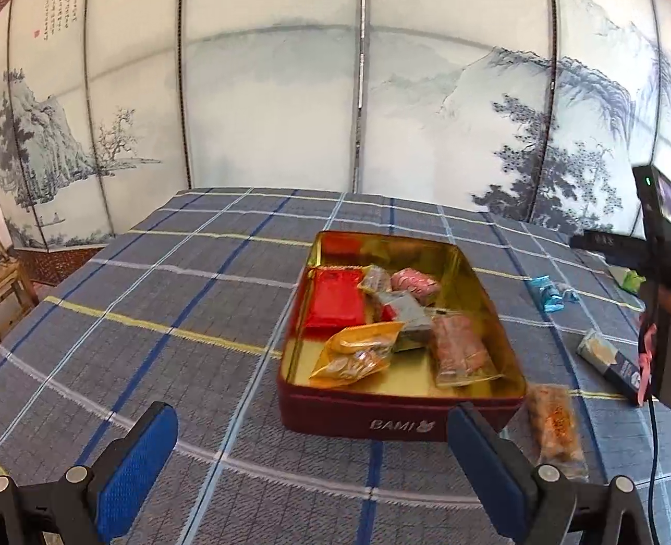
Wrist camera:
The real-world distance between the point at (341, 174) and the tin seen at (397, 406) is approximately 29.0in.
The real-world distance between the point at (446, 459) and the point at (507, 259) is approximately 15.1in.
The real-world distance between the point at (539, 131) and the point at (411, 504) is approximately 34.7in.
